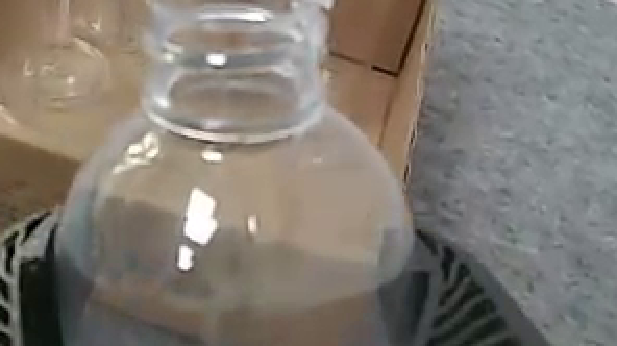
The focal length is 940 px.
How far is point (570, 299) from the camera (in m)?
0.269
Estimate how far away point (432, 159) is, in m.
0.304
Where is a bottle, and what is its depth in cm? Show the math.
Location: (234, 238)
Edges: (57, 255), (407, 255)
Size in the image = 407 - 57 = 350 px
Physical size ≈ 4.4 cm
Depth = focal length · physical size / size in the image = 940 · 4.4 / 350 = 11.8 cm
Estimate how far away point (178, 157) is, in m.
0.117
